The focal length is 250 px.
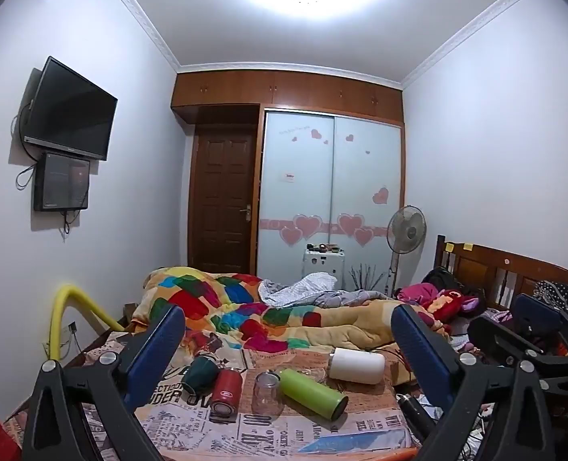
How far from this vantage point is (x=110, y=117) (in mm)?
1189

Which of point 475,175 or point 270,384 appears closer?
point 270,384

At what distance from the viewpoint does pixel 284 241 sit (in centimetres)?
244.6

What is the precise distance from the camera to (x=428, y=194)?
1936 millimetres

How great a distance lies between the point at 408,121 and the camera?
88.17 inches

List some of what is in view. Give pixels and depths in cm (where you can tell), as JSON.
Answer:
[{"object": "newspaper-print cloth", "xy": [248, 431], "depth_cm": 36.6}, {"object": "green bottle", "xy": [313, 395], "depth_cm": 42.8}, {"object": "red flask", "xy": [226, 389], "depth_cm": 43.0}, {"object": "wooden headboard", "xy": [509, 270]}, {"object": "white cup", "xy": [356, 366], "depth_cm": 50.5}, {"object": "dark green cup", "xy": [199, 373], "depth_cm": 46.9}]

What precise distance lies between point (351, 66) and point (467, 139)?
4.760ft

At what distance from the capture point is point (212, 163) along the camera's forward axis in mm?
2973

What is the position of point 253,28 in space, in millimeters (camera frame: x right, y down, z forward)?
(-267, -1721, 1565)

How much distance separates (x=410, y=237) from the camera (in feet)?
6.26

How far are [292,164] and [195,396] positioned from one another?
2218mm

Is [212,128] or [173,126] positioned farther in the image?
[212,128]

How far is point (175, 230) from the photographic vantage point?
2857mm

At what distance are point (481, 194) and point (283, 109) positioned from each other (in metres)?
1.95

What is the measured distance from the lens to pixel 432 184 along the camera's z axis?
6.107 ft

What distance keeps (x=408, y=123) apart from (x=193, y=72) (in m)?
2.43

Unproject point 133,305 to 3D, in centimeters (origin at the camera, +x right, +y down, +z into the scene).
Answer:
(-129.0, 63.5, 176.2)

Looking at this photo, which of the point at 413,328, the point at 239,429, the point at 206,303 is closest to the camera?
the point at 413,328
